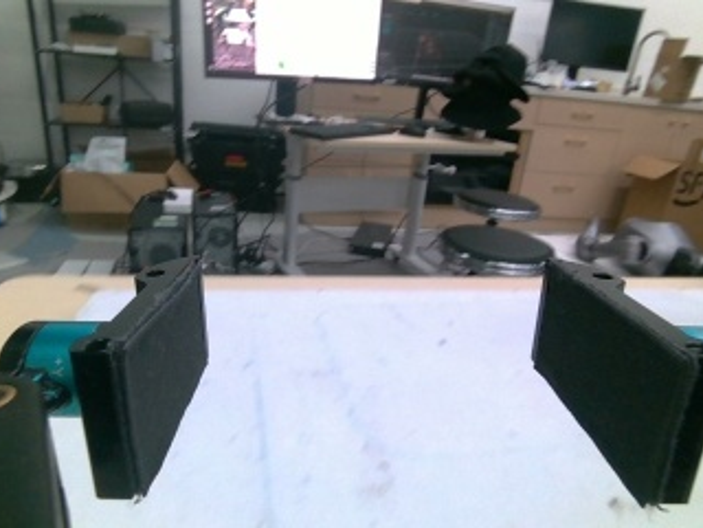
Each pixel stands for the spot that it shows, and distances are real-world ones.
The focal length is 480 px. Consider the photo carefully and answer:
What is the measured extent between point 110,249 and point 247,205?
86.7 cm

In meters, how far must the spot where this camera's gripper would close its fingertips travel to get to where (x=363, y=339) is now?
0.255

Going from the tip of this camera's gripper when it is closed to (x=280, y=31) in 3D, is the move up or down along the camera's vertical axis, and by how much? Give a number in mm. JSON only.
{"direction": "up", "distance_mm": 777}

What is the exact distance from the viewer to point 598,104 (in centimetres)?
281.2

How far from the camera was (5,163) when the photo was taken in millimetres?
2572

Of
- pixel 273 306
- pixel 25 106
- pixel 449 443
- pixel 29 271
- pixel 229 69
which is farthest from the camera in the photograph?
pixel 25 106

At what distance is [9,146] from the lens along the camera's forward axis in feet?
8.497

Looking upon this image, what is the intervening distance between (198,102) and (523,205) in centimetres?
203.2

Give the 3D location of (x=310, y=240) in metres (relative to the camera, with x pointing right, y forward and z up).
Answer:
(-0.215, 2.478, 0.120)

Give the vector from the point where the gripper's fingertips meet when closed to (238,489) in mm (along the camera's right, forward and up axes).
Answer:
(-57, 108, -99)

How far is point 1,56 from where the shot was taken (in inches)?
96.44

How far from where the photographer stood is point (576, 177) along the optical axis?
293.4cm

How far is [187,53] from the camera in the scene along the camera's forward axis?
273.0 cm

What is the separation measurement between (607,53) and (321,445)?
3628 mm

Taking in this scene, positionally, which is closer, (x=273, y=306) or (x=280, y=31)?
(x=273, y=306)

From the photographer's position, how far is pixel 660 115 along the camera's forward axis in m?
2.925

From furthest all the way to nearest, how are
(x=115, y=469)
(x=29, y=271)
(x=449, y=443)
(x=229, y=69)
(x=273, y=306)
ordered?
(x=29, y=271)
(x=229, y=69)
(x=273, y=306)
(x=449, y=443)
(x=115, y=469)

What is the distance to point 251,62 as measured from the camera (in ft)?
5.171

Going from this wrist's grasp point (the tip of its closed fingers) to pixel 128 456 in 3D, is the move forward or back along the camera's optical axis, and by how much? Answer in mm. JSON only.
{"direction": "back", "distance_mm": 46}

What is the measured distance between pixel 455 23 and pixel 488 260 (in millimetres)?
1093

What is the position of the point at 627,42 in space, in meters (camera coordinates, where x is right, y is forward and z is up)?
(1.764, 3.139, 1.417)

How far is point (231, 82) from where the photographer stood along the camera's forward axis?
111.53 inches

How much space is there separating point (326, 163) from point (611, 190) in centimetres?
179.6

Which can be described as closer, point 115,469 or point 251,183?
point 115,469

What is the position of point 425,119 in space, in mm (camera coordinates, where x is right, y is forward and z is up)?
(306, 2023, 605)

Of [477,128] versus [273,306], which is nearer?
[273,306]

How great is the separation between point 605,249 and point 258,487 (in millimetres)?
2484
